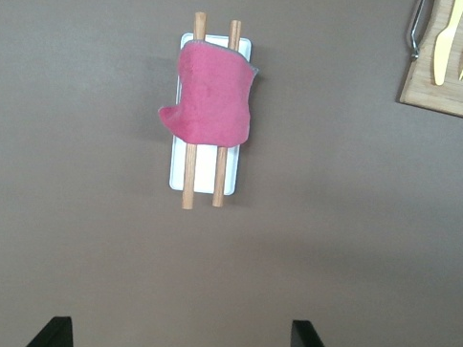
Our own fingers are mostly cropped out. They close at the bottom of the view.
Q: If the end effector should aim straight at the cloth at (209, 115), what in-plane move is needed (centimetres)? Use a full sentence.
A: The alignment correction needed for the cloth at (209, 115) in the gripper frame is 1.5cm right and 14.2cm up.
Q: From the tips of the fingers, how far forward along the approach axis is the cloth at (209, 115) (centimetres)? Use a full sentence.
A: Along the tool axis, the cloth at (209, 115) sits beyond the tool tip by 31.0cm.
